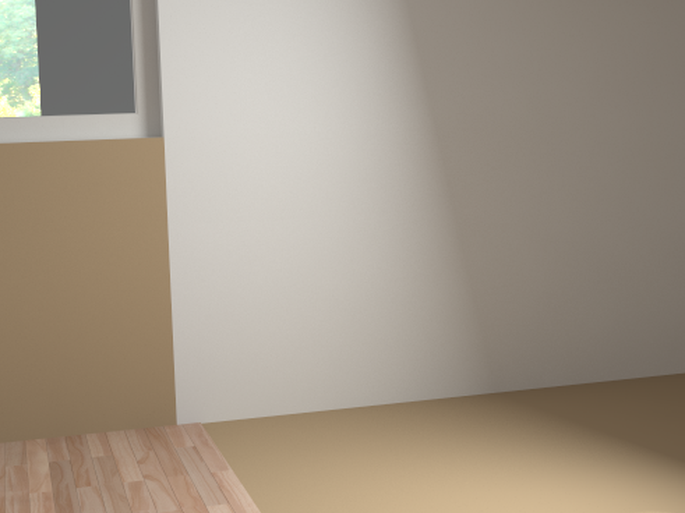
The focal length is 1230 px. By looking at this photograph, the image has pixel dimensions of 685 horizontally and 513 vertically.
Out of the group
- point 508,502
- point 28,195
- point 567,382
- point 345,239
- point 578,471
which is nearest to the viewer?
point 508,502

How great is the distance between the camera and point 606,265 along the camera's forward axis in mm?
6125

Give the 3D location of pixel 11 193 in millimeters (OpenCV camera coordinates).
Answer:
(-1425, -276, 5333)

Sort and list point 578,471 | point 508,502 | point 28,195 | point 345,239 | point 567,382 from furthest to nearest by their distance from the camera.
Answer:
1. point 567,382
2. point 345,239
3. point 28,195
4. point 578,471
5. point 508,502

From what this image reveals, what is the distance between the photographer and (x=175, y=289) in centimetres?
556

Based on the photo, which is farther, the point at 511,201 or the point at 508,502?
the point at 511,201

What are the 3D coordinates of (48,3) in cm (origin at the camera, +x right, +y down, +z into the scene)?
(-129, -111, 540)

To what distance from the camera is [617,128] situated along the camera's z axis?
238 inches

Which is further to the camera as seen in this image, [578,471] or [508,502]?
[578,471]

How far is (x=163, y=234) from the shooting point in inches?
218

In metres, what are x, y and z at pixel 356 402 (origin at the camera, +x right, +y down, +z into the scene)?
(0.07, 0.69, 5.85)

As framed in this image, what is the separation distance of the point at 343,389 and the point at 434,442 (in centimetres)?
77

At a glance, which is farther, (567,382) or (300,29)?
(567,382)

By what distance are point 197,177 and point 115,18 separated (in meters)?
0.80

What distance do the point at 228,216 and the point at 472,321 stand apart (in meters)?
1.30

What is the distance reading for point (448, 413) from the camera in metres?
5.66

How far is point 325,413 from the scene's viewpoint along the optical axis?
5759 millimetres

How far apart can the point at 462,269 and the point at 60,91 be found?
2.05 meters

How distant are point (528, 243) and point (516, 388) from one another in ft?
2.36

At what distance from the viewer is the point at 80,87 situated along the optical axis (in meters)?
5.47

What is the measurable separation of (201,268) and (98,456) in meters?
0.96

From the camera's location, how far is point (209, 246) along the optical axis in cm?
558

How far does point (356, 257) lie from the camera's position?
18.9 feet
